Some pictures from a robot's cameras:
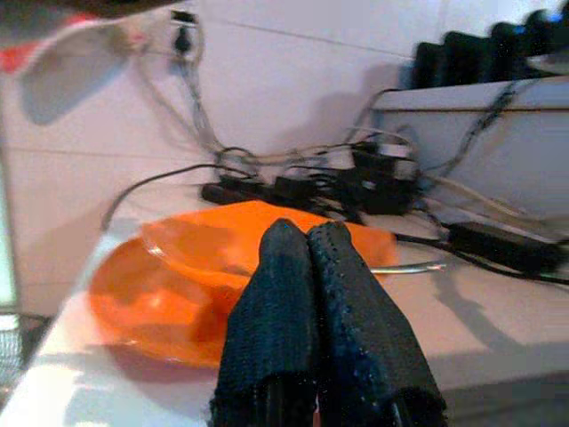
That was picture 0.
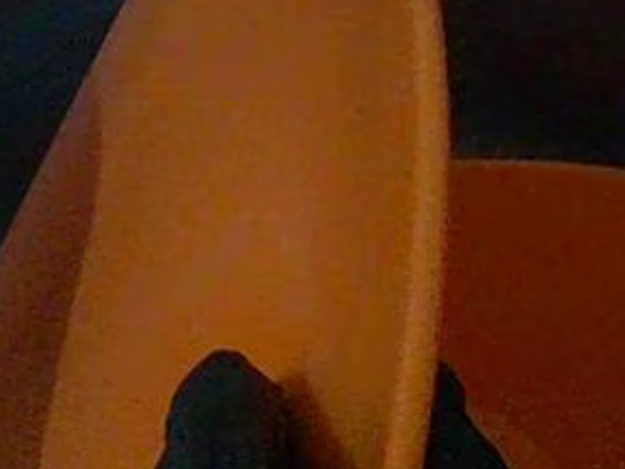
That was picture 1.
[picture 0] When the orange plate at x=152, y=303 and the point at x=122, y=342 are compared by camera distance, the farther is the orange plate at x=152, y=303.
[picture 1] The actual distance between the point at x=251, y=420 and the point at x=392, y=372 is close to 0.6 inches.
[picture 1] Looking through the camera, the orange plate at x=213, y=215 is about 5.4 inches away.
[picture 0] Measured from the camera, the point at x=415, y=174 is 26.3 inches away.
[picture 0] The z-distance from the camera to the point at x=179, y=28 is 26.9 inches.
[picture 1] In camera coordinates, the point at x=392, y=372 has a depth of 2.8 inches.
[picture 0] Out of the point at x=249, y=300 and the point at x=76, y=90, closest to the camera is the point at x=249, y=300.
